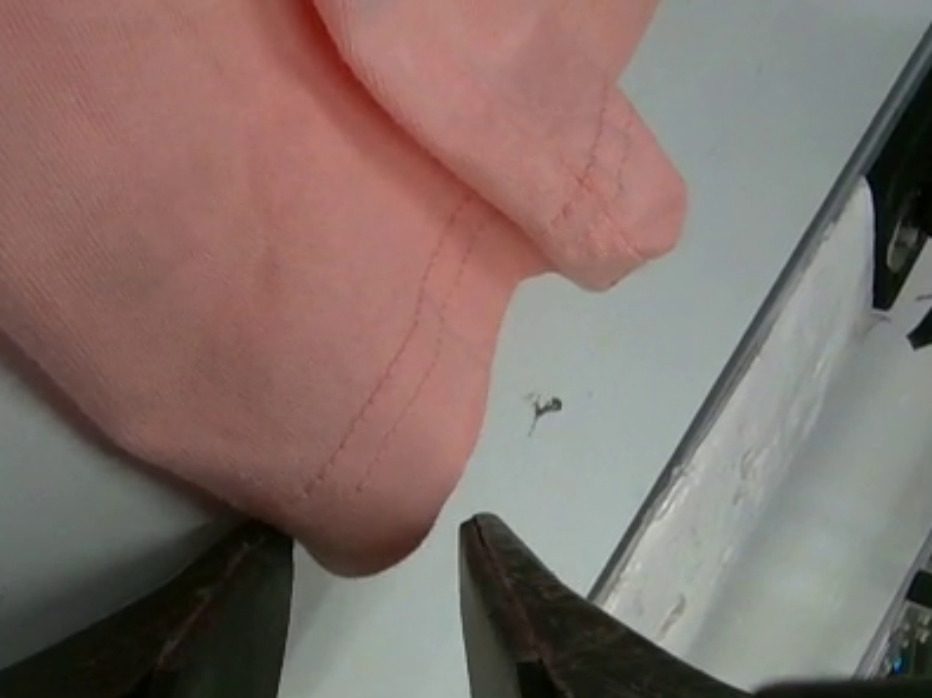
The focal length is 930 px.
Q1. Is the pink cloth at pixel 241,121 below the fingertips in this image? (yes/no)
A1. No

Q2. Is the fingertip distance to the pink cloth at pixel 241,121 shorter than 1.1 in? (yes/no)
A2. No

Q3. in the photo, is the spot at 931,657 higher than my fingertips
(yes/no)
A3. No

